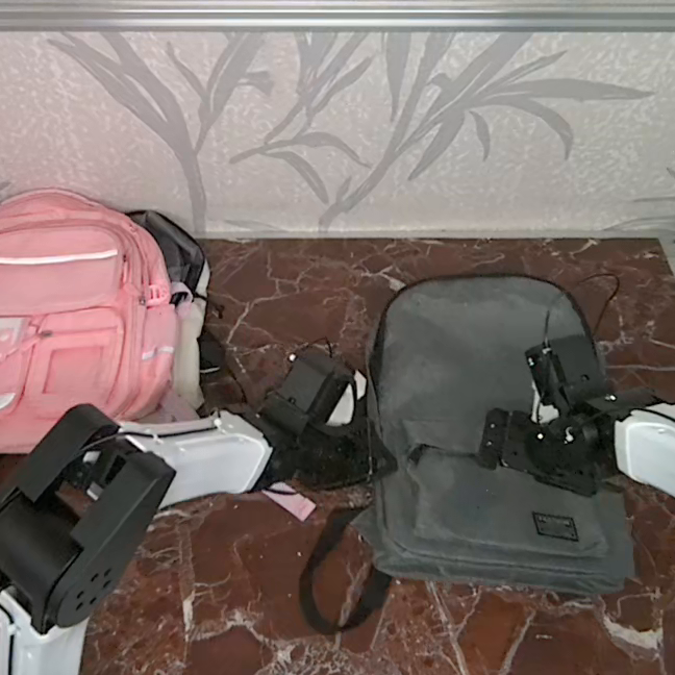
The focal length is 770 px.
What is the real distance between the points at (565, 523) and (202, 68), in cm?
74.2
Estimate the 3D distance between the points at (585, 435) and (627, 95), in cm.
61.5
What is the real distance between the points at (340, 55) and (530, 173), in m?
0.368
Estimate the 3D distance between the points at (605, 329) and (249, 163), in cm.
58.5
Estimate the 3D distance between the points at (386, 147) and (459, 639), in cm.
67.8
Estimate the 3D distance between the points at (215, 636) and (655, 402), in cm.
52.1
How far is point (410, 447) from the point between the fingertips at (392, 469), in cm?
3.8
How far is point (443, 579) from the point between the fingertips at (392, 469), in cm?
13.7
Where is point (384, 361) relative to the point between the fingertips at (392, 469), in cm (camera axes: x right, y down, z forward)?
0.3, -12.3, 9.9
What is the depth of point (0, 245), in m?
1.129
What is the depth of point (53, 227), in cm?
114.9
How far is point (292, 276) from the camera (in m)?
1.189
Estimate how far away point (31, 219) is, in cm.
116.8
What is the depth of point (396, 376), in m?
1.016
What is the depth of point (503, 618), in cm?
85.9
